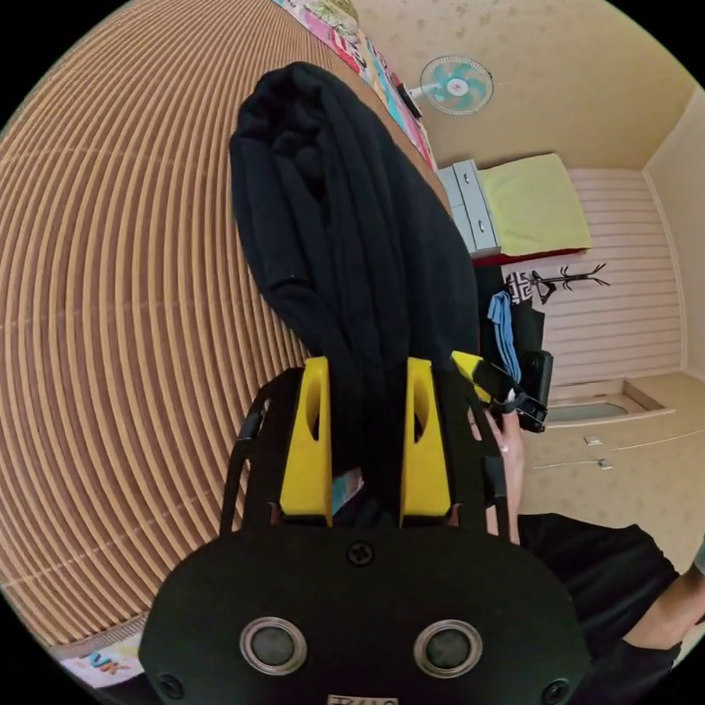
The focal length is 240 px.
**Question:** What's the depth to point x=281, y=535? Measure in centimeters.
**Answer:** 5 centimeters

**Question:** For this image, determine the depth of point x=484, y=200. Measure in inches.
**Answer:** 62 inches

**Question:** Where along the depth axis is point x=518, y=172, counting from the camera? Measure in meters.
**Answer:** 1.42 meters

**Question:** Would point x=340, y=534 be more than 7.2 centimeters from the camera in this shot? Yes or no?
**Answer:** no

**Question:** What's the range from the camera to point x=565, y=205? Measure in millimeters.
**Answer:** 1300 millimeters

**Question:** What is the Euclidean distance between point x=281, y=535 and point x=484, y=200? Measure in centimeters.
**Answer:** 228 centimeters

